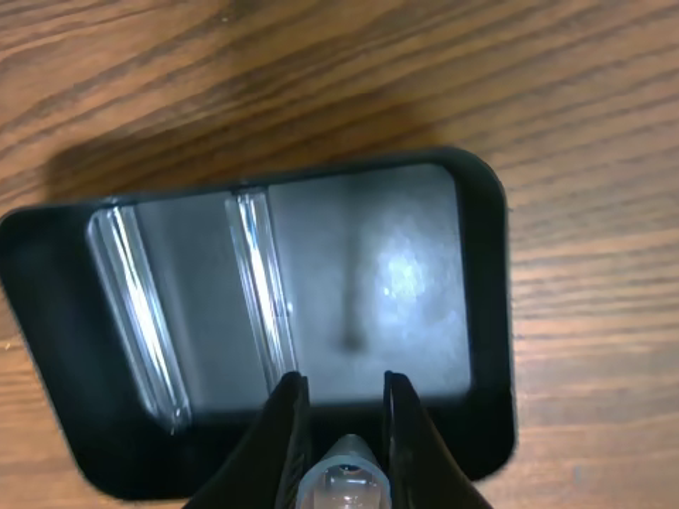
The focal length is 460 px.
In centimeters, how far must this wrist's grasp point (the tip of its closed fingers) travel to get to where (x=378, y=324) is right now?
11.0

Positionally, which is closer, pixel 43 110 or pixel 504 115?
pixel 504 115

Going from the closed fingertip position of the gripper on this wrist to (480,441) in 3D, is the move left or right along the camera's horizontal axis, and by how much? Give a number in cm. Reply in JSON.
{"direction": "right", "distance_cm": 5.6}

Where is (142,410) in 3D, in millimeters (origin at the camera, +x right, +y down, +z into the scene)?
(-97, 77, 227)

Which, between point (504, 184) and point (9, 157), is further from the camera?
point (9, 157)

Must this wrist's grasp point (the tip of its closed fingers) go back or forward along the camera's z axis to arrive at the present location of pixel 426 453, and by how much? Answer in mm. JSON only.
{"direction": "back", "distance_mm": 29}

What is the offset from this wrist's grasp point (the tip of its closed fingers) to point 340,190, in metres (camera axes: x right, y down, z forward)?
(-0.002, -0.057, 0.094)

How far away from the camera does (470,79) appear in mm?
176

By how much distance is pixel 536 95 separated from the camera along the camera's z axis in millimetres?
175

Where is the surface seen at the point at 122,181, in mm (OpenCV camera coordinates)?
(-94, -32, 202)

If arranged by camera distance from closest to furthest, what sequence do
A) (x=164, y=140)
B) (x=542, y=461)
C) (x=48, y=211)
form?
1. (x=48, y=211)
2. (x=164, y=140)
3. (x=542, y=461)

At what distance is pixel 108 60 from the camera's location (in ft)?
0.621

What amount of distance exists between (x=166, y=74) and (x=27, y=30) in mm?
60

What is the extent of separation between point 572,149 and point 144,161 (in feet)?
0.574

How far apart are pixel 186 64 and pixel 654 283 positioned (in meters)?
0.213

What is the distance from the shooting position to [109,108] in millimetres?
194

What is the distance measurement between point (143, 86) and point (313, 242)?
0.094 meters

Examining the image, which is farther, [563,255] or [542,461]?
[542,461]

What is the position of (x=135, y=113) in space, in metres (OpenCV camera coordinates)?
(-0.084, -0.058, 0.193)

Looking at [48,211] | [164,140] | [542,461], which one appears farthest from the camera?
[542,461]

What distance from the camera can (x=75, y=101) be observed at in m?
0.196

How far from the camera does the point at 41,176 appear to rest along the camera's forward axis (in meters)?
0.208

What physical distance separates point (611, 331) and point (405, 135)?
12.5cm

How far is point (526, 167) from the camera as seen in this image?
0.599 feet

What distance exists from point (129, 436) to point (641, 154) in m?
0.252

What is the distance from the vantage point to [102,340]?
21.1 cm

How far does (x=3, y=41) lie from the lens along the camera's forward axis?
0.192 metres
